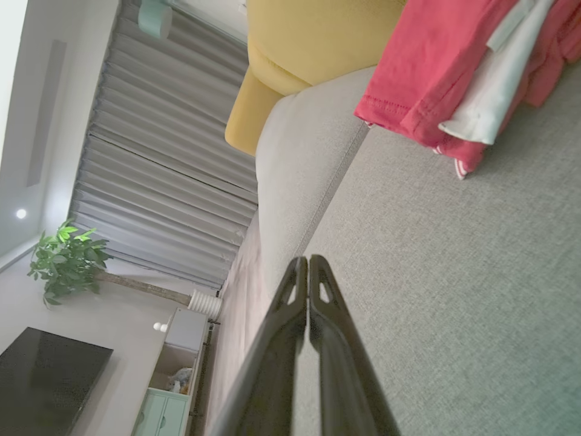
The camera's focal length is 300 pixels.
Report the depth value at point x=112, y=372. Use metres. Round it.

Roughly 2.5 m from the viewpoint.

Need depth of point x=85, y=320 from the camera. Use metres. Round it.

About 2.9 m.

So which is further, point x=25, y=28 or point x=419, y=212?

Point x=25, y=28, by depth.

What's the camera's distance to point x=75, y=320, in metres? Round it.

Maybe 2.8 m.

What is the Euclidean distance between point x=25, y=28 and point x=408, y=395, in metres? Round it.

Looks like 3.6 m.

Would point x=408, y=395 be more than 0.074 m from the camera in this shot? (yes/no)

Yes.

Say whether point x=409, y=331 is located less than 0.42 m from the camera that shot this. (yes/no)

Yes.

